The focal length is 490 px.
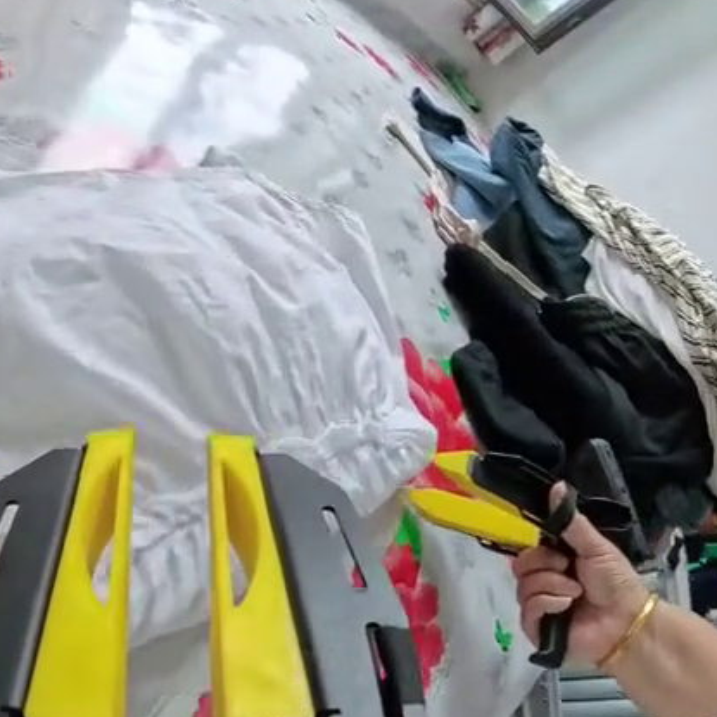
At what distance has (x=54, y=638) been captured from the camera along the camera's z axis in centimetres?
5.4

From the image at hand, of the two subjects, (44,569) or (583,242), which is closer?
(44,569)

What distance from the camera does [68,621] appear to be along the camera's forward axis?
0.058 metres

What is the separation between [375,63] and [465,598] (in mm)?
1272

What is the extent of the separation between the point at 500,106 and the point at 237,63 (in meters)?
1.909

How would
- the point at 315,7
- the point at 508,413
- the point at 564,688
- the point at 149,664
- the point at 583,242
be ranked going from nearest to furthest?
the point at 149,664 → the point at 508,413 → the point at 583,242 → the point at 315,7 → the point at 564,688

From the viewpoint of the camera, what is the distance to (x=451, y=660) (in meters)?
0.398

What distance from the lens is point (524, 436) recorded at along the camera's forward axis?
595 mm

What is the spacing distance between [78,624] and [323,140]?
0.710 m

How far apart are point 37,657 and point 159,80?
1.846ft

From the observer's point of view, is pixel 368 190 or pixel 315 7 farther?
pixel 315 7

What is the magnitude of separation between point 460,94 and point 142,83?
6.677 feet

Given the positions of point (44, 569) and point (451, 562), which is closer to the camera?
point (44, 569)

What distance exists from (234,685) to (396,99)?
1.281 meters

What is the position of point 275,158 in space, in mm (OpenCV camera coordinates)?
(-83, -233, 545)

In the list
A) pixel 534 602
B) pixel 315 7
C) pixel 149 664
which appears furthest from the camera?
pixel 315 7

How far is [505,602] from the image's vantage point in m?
0.510

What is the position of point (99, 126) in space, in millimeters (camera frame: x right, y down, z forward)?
(-204, -209, 357)

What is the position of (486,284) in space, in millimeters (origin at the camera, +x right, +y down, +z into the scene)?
(186, -107, 716)

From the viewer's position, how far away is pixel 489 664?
0.443 m

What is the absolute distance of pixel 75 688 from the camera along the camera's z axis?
4.9cm

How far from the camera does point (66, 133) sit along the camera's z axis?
32.6 centimetres

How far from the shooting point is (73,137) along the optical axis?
330mm
